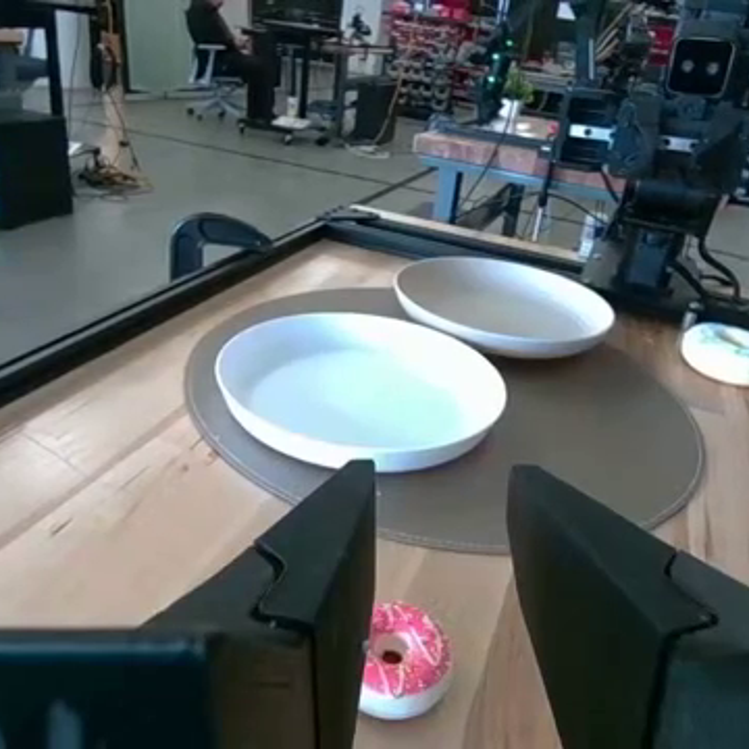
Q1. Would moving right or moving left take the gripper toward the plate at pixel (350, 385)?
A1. left

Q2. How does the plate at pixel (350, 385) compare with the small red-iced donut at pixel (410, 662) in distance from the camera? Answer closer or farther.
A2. farther

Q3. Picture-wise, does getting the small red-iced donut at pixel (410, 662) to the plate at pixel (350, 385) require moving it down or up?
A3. up

